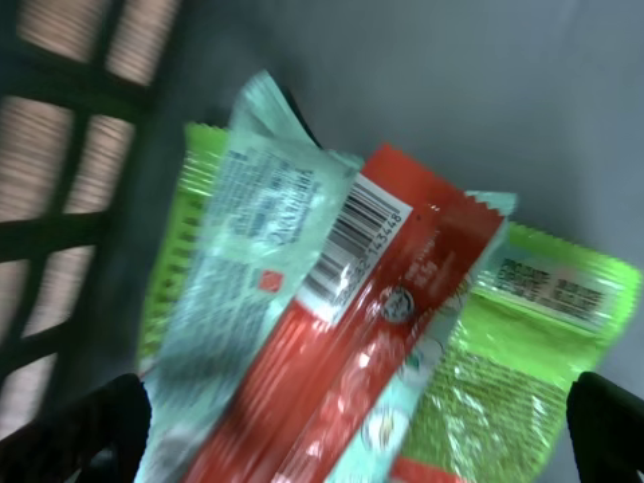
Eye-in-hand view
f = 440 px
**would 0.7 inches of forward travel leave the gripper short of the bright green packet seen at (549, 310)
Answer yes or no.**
Yes

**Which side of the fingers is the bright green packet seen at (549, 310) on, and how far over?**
Roughly 0.06 metres right.

